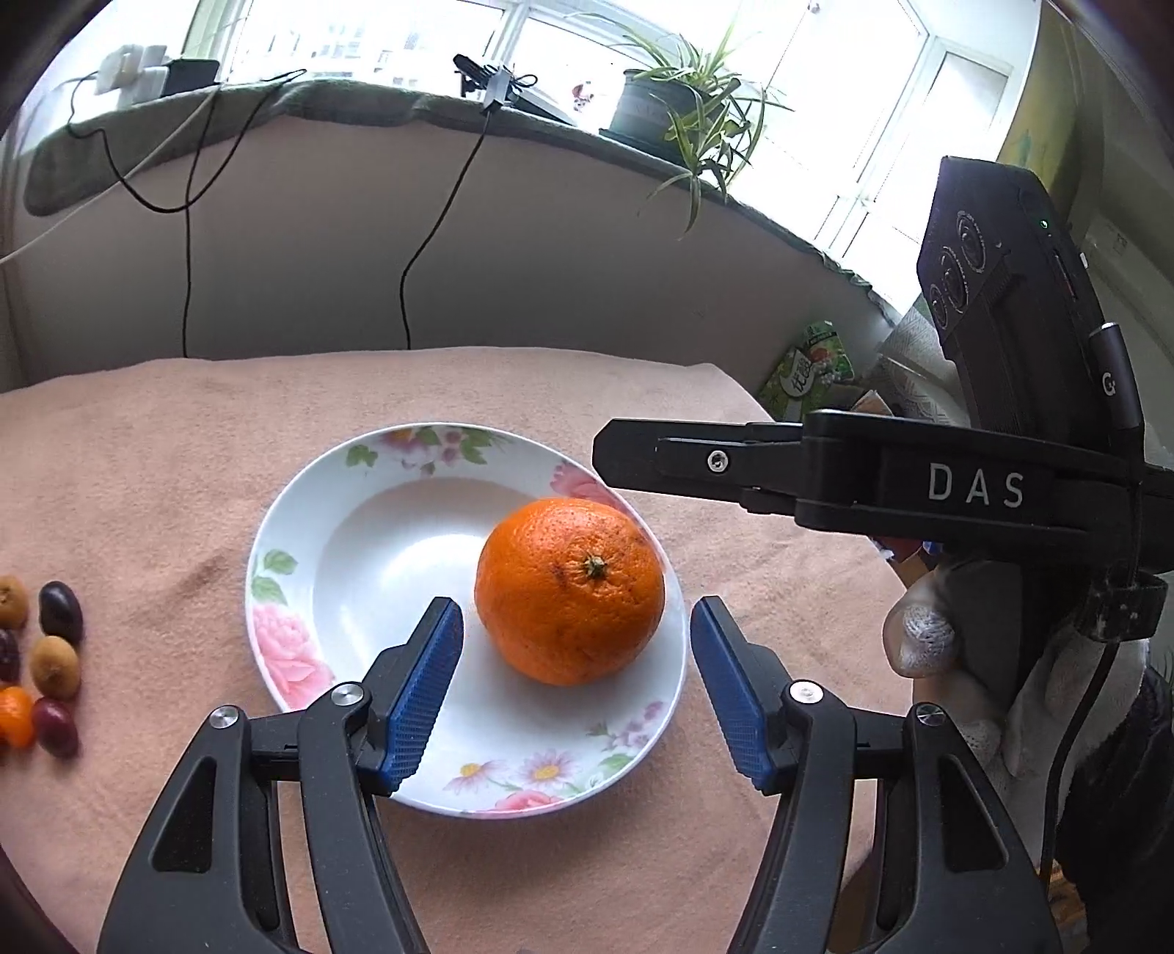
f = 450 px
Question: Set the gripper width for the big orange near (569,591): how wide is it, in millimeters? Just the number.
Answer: 70

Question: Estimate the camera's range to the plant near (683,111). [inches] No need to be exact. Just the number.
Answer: 14

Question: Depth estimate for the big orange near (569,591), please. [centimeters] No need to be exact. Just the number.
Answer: 15

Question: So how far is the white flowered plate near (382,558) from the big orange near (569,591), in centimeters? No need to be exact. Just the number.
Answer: 9

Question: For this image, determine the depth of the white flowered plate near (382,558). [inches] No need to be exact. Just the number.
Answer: 7

